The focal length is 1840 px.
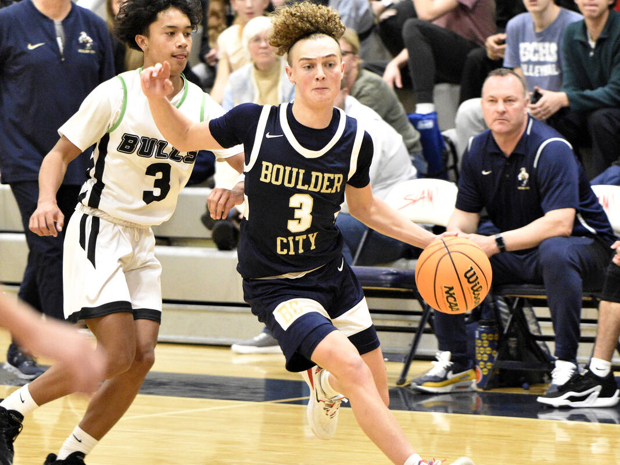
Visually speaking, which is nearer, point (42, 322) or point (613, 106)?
point (42, 322)

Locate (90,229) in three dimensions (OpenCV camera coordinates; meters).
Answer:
(-0.87, -0.01, 7.32)

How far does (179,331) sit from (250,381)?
309 centimetres

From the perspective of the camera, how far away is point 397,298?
492 inches

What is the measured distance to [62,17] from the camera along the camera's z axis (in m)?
10.7

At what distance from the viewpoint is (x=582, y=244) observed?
1035 centimetres

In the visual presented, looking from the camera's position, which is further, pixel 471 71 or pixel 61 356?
pixel 471 71

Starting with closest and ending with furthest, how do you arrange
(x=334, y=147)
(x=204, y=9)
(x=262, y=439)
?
(x=334, y=147), (x=262, y=439), (x=204, y=9)

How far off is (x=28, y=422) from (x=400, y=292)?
3615 millimetres

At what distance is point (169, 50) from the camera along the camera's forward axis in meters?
7.30

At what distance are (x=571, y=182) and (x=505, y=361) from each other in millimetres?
1121

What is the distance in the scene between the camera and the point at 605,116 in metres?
12.8

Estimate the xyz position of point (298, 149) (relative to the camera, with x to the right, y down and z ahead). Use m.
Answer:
(-0.04, -0.31, 6.78)

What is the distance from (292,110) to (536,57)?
7041mm

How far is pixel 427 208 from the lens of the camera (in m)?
12.0

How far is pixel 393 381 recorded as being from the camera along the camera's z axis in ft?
36.7

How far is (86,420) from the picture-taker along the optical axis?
706 centimetres

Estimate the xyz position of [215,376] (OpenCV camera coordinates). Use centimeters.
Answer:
(-58, 89, 1130)

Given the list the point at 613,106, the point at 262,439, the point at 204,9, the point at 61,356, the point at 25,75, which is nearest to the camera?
the point at 61,356

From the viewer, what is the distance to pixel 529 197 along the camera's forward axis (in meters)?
10.7

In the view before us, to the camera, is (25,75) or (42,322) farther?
(25,75)

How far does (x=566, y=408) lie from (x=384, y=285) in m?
1.72

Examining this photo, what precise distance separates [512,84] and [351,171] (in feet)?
12.6
